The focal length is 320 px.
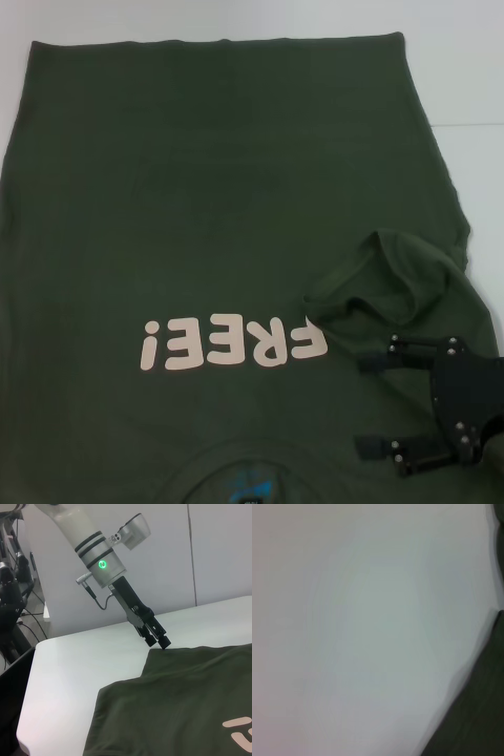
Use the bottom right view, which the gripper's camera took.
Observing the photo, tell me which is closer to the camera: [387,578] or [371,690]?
[371,690]

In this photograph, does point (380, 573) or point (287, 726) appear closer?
point (287, 726)

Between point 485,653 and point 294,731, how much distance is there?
6.08 inches

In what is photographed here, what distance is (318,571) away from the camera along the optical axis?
0.785 feet

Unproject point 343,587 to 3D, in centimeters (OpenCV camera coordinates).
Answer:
(-2.6, -3.2, 24.0)

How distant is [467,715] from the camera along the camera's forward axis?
228 mm

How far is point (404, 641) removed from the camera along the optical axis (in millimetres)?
237

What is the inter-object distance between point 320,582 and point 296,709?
3.69 inches

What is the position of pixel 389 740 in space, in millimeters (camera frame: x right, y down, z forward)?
(7, 71, 205)

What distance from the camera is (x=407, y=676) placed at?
0.23 meters

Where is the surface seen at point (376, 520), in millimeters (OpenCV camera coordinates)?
(-2, -94, 277)

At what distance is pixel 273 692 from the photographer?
19.5cm

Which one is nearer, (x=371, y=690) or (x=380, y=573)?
(x=371, y=690)

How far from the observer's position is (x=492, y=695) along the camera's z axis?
241mm

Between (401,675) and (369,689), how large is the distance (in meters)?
0.03

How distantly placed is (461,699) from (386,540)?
141 mm

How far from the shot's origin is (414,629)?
0.802 feet

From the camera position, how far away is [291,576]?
231 mm

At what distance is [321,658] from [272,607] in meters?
0.05

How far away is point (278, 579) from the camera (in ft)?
0.74
